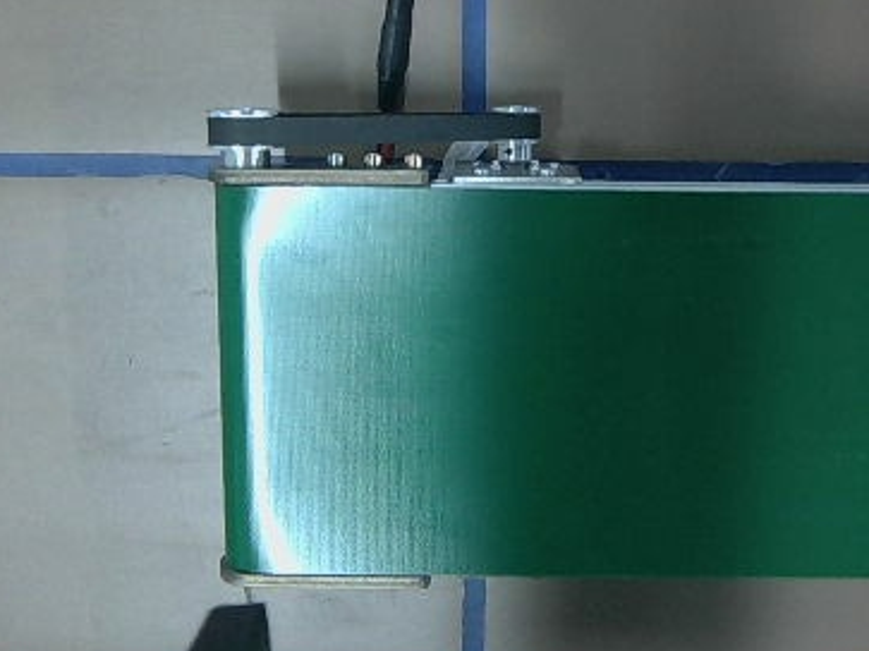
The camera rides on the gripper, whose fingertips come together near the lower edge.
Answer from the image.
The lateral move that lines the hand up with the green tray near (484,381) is 1.0 in to the left.
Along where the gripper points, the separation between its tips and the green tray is 9.8 in.
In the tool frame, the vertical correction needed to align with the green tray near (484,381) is 1.1 in down.
